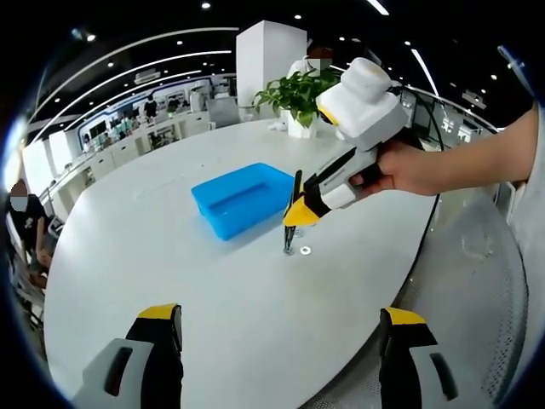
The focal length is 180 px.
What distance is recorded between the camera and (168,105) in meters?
3.78

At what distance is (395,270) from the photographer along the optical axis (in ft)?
0.76

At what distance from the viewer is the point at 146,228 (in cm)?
30.1

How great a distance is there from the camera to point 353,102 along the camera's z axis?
0.12 meters

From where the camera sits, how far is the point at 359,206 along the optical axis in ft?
1.16

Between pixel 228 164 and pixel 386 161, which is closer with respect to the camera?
pixel 386 161

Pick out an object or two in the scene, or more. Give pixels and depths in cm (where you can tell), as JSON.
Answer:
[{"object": "tweezers", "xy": [288, 237], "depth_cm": 24.6}, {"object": "container", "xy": [243, 198]}]

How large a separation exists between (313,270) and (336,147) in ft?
1.84

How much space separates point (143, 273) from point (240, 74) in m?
3.50

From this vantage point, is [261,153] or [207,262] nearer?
[207,262]

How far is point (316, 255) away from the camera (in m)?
0.26

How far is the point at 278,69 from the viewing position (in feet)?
7.16

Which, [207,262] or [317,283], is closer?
[317,283]

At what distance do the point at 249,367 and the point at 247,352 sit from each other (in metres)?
0.02

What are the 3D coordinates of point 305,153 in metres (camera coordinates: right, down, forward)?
(0.078, -0.224, 0.577)

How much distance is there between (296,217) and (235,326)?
149mm

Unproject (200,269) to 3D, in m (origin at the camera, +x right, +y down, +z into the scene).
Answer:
(-0.120, 0.073, 0.238)

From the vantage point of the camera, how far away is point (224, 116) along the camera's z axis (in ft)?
6.72
